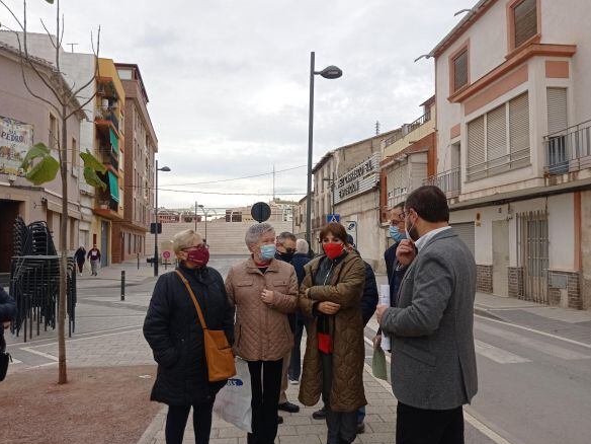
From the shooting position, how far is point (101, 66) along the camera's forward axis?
32529 mm

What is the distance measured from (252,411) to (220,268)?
3057 centimetres

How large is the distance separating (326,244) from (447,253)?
1.51m

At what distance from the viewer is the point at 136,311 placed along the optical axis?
12.8m

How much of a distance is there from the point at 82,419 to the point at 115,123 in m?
32.8

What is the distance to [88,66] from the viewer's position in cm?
3226

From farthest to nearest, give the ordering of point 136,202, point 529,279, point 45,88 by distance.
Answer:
point 136,202
point 45,88
point 529,279

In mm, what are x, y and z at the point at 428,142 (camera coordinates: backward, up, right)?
(-24875, 3926, 6582)

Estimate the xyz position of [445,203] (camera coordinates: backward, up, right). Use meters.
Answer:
(-2.64, 0.10, 0.79)

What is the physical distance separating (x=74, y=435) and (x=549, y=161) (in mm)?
13346

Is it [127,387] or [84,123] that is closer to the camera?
[127,387]

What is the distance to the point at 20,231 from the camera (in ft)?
33.5

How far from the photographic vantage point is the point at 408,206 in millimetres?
2737

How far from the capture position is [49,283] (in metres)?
9.35

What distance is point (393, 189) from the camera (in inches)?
1127

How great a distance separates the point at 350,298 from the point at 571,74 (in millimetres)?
13138

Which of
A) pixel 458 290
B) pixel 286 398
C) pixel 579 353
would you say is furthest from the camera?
pixel 579 353

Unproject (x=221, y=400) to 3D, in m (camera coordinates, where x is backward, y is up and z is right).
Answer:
(-3.81, -1.35, -0.56)

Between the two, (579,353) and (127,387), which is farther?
(579,353)

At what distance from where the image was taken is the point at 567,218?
1359 centimetres

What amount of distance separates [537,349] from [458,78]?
14.1 metres

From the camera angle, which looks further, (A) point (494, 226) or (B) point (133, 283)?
(B) point (133, 283)

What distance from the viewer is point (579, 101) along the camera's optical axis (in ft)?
44.5
